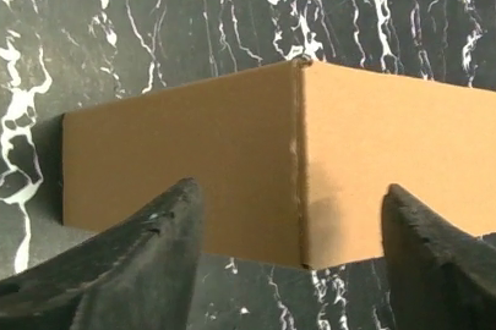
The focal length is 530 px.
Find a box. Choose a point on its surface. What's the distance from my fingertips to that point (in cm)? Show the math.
Where the fingertips would meet: pixel (289, 184), depth ≈ 14.9 cm
Box: pixel (294, 135), depth ≈ 15.2 cm
Ahead = object depth - fingertip depth = 15.2 - 14.9 = 0.3 cm
Right of the fingertips ≈ 0.1 cm
Down from the fingertips ≈ -1.4 cm
Total distance = sqrt(ahead^2 + right^2 + down^2) = sqrt(0.3^2 + 0.1^2 + (-1.4)^2) = 1.4 cm
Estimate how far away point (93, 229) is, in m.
0.250
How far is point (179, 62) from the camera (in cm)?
33.4
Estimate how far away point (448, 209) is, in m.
0.199
